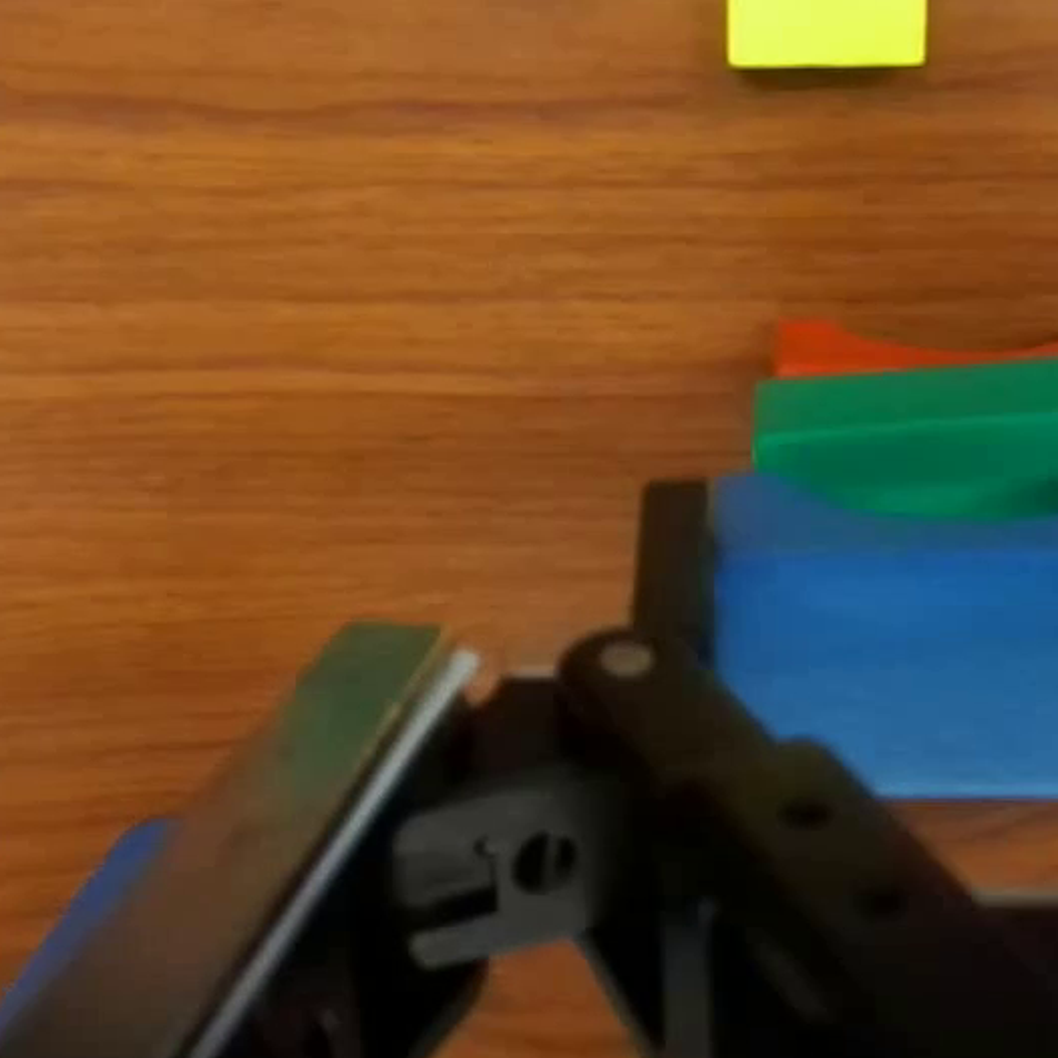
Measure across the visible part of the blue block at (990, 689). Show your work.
Actual size ~ 3.0 cm
Endpoints: (990, 523), (990, 797)
Size in the image = 797 - 523 = 274 px
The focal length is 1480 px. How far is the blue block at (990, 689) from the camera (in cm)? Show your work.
Distance from the camera = focal length * actual size / size in the image = 1480 * 3.0 / 274 = 16.2 cm
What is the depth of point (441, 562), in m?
0.27
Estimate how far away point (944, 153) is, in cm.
24.4
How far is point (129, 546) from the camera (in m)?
0.27
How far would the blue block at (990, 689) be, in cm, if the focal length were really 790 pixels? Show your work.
Distance from the camera = focal length * actual size / size in the image = 790 * 3.0 / 274 = 8.6 cm
